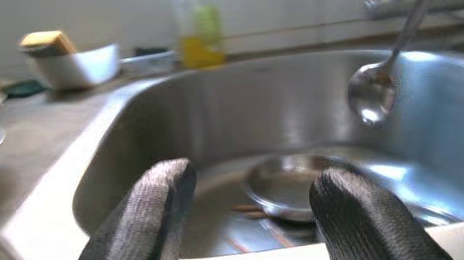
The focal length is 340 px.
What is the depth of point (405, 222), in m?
0.067
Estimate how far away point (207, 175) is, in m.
0.581
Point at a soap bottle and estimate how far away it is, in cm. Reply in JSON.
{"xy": [196, 11], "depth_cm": 51.7}
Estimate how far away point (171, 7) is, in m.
0.572
